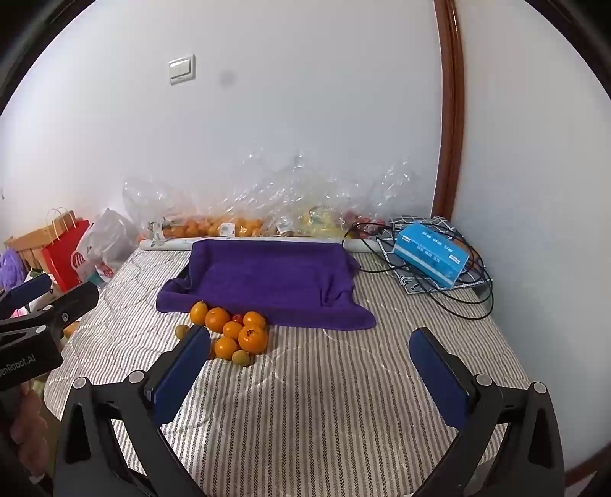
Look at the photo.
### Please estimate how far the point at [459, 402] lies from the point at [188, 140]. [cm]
They're about 75.9 cm apart.

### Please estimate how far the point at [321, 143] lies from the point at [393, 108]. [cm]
They're about 23.9 cm apart.

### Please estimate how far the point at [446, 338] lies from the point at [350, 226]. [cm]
They're about 33.3 cm apart.

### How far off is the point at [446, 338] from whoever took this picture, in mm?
Estimated at 336 mm.

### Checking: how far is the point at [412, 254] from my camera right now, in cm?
Approximately 46.4 cm.

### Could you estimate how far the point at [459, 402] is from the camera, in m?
0.056 m, roughly.

